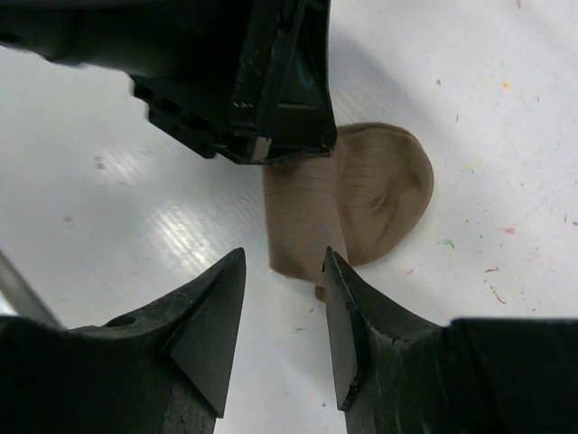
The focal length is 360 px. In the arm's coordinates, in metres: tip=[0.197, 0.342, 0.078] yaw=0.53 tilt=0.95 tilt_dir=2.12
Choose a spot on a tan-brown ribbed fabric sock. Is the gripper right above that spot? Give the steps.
Tan-brown ribbed fabric sock: at (354, 201)
Where the gripper would land: (288, 256)
Gap right in the picture ≈ 0.038 m
Gap up in the picture ≈ 0.032 m
Picture right, in the arm's axes = (cos(yaw), sin(yaw)) = (cos(0.53), sin(0.53)) = (0.863, 0.506)
Picture up, in the arm's axes = (-sin(yaw), cos(yaw)) = (-0.506, 0.863)
Move = gap right × picture right + gap up × picture up = 0.038 × (0.863, 0.506) + 0.032 × (-0.506, 0.863) = (0.017, 0.047) m
New position = tip + move = (0.197, 0.342) + (0.017, 0.047) = (0.214, 0.389) m
Length of the move = √(0.017² + 0.047²) = 0.050 m
Lined up (within 0.02 m)? 0.050 ≥ 0.02, so no
